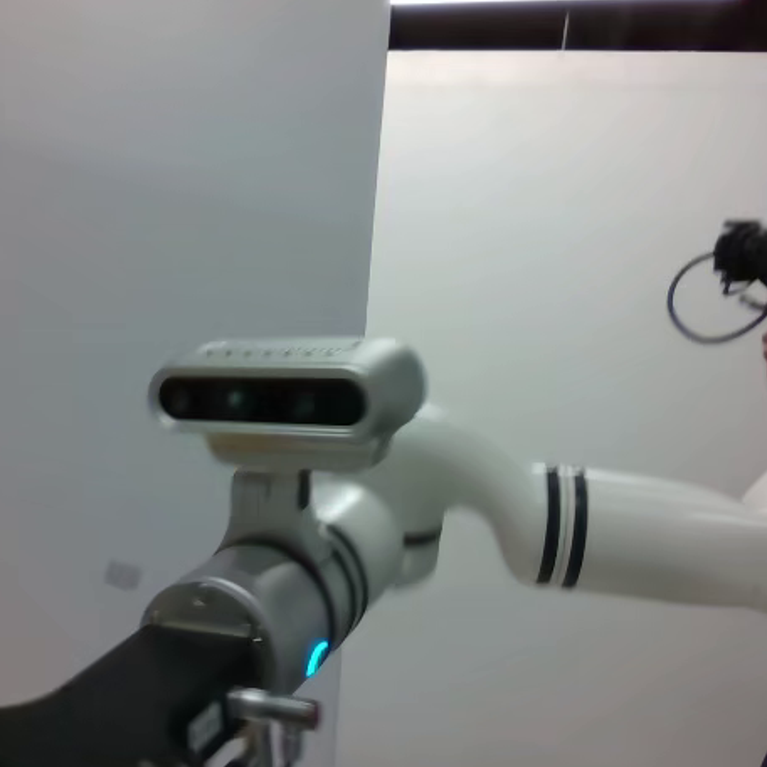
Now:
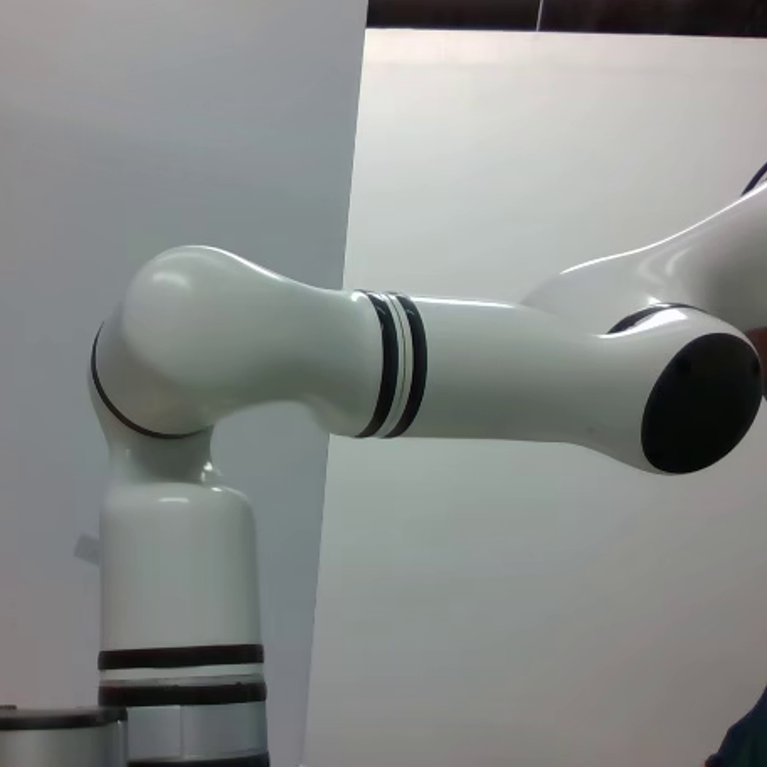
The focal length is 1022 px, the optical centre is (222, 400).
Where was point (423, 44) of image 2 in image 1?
[447, 65]
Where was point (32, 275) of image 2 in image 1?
[63, 302]
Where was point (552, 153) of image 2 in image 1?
[579, 171]
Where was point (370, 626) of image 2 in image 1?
[402, 646]
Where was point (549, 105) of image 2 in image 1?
[575, 123]
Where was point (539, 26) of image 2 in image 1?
[564, 44]
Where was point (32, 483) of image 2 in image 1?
[64, 506]
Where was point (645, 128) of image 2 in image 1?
[672, 145]
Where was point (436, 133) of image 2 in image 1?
[462, 153]
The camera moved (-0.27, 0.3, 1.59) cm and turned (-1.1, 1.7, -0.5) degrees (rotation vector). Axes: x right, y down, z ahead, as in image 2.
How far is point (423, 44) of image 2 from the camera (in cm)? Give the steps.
In image 1: (447, 65)
Lens distortion: small
Without the rotation = (447, 65) rotated by (1.1, -1.7, 0.5) degrees = (420, 47)
Shift in x = 420 − 423 = -3 px, too small to triangulate
Depth ≈ 295.7 cm
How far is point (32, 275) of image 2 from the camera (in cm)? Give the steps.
In image 1: (63, 302)
Lens distortion: small
Without the rotation = (63, 302) rotated by (1.1, -1.7, 0.5) degrees = (32, 280)
Shift in y = 280 − 275 = 5 px, too small to triangulate
Depth ≈ 91.8 cm
